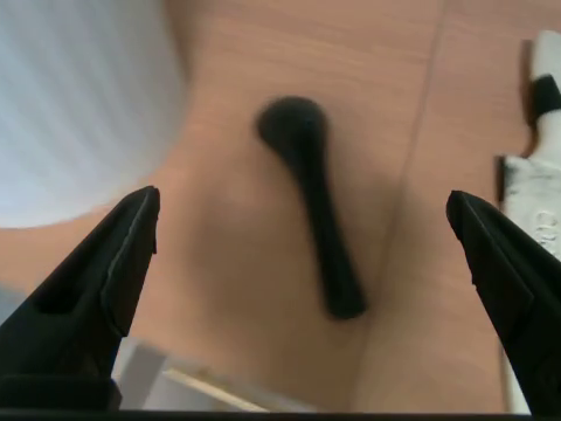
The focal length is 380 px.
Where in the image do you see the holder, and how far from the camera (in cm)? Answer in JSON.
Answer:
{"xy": [34, 105], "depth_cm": 16.1}

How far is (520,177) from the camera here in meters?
0.23

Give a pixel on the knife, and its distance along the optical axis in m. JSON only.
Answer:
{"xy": [554, 176], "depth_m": 0.232}

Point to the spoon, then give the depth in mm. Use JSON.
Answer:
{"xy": [313, 211], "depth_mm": 217}

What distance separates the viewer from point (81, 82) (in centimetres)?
17.2

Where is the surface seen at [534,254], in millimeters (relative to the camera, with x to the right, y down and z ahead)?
(65, 11, 98)

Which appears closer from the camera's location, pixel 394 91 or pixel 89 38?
pixel 89 38

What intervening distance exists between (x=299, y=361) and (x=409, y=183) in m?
0.12

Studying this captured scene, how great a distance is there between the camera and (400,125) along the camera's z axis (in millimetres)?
260

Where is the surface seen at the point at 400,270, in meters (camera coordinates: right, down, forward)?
(0.064, 0.032, 0.205)

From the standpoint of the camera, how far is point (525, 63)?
0.978ft

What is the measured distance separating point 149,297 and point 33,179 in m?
0.08

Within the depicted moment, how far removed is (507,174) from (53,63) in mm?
245

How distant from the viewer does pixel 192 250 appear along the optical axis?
208mm

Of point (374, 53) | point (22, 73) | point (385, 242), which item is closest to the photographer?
point (22, 73)

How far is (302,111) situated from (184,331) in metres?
0.15

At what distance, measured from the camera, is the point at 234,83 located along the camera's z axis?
0.888 feet

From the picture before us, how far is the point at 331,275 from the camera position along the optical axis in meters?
0.20

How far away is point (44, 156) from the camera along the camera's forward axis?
0.18m
